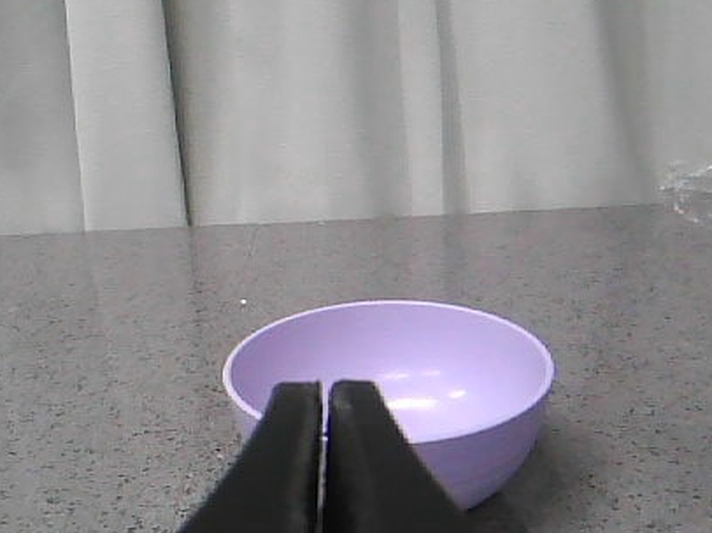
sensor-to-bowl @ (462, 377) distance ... 397mm.
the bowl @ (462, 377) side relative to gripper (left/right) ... Right.
